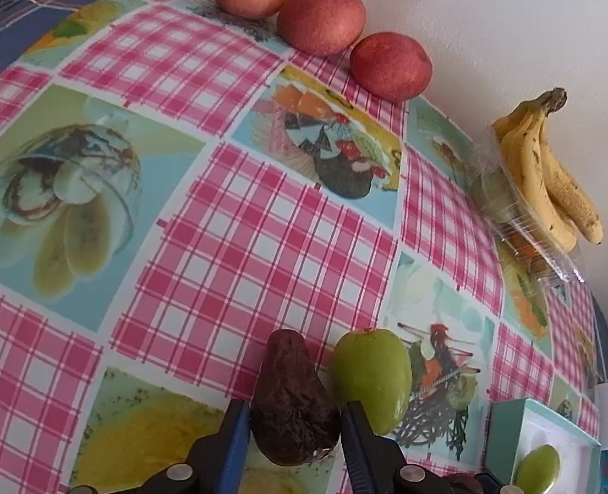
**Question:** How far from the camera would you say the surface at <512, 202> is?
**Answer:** 25.3 cm

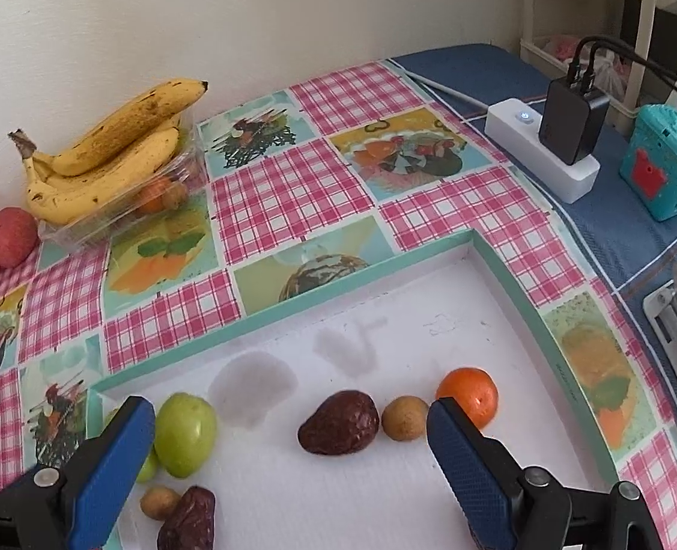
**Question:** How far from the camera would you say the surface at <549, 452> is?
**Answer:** 17.1 cm

